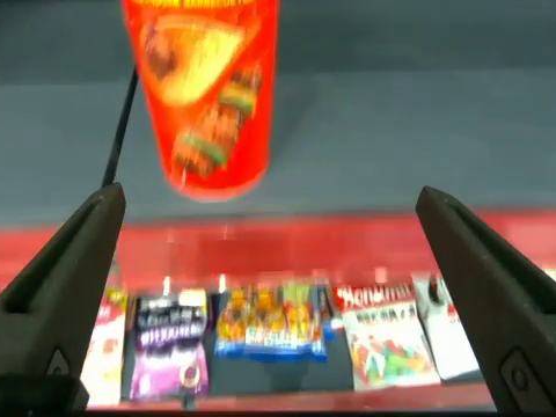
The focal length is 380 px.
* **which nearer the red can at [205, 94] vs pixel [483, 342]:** pixel [483, 342]
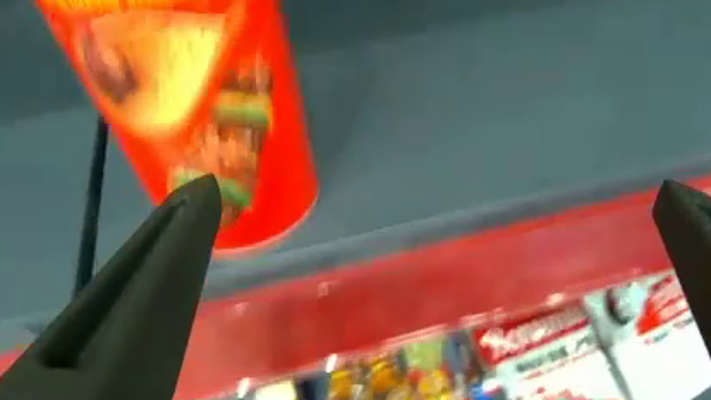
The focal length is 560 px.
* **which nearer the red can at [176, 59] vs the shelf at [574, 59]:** the red can
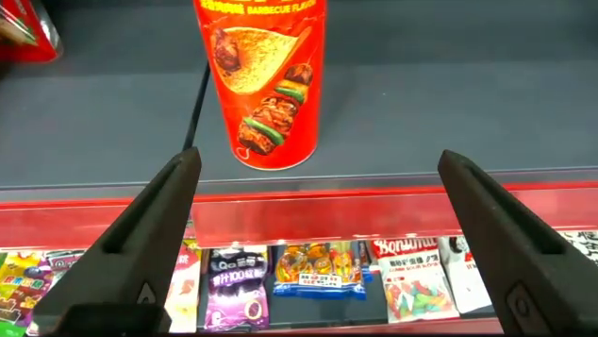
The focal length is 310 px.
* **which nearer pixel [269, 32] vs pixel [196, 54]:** pixel [269, 32]
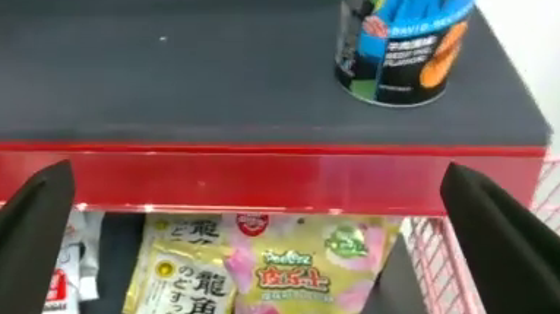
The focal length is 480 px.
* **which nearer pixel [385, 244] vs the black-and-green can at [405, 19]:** the black-and-green can at [405, 19]
